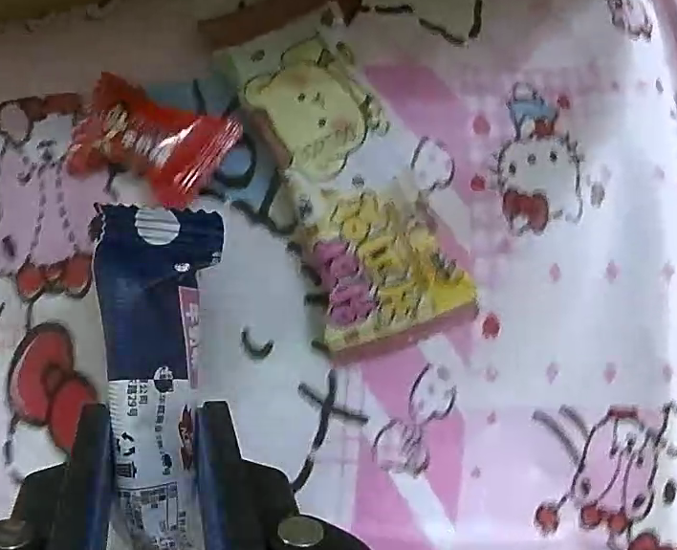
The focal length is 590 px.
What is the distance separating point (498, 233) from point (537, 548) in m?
0.077

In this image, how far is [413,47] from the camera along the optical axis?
0.481 ft

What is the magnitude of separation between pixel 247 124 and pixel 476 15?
0.229 feet

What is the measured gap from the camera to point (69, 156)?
0.496ft

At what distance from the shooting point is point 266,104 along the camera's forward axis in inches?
5.38

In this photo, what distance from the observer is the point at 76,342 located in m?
0.147

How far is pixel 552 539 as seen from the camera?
132mm

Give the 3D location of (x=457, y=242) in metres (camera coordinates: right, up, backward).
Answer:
(0.029, 0.008, -0.141)

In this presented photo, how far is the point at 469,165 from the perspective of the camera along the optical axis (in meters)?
0.143

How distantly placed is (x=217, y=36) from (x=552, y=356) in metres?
0.118

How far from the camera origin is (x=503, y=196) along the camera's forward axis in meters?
0.141

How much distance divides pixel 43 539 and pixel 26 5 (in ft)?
0.477

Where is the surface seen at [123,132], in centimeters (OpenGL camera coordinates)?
(-5.5, 3.8, -14.4)

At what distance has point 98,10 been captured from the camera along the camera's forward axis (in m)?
0.152
